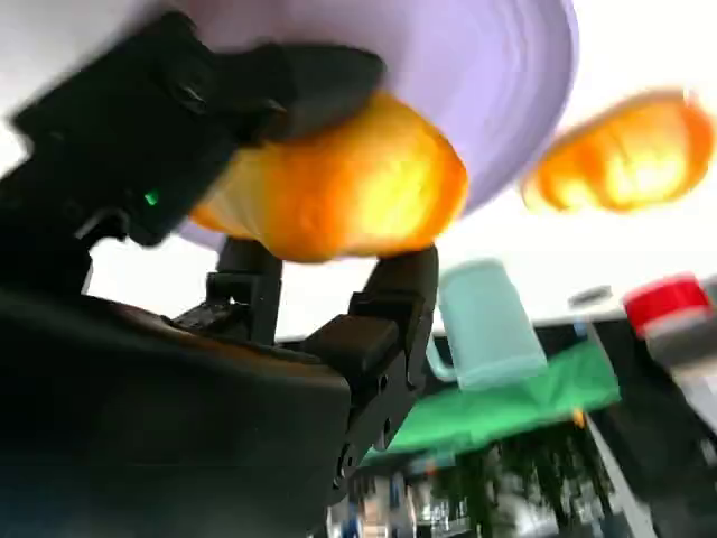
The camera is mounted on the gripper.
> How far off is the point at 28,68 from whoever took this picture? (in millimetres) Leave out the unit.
154
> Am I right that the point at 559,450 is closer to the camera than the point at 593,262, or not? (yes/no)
No.
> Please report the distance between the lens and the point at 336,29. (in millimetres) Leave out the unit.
169
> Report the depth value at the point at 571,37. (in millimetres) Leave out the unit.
167
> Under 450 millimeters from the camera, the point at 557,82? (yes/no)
Yes.
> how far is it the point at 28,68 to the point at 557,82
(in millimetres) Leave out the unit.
207
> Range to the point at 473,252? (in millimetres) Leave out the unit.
378
